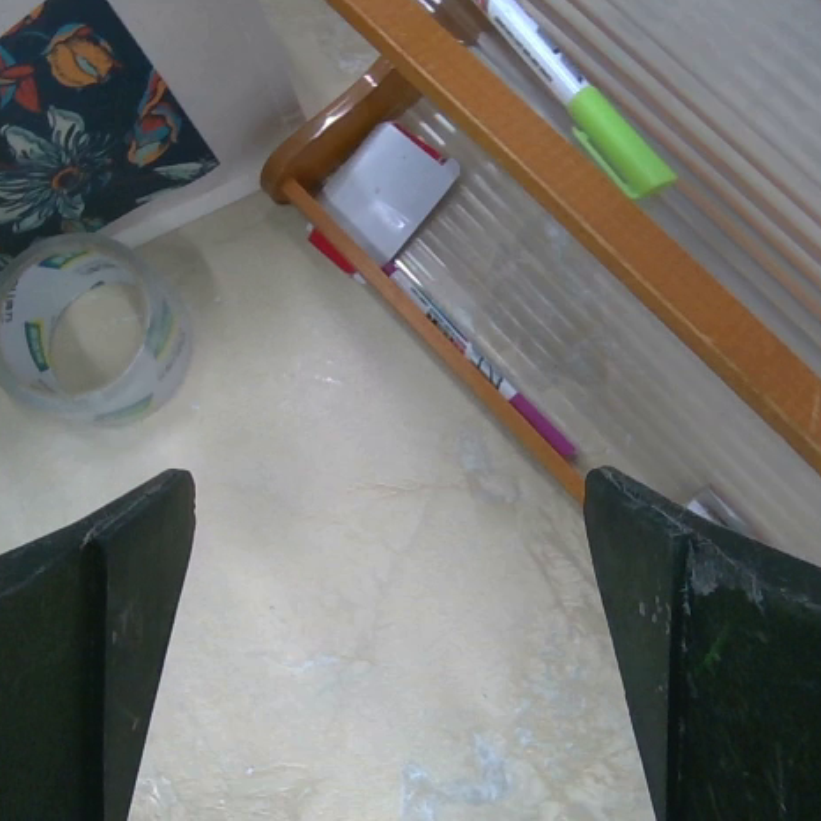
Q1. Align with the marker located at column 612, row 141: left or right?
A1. right

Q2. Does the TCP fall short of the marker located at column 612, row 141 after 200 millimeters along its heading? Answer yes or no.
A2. No.

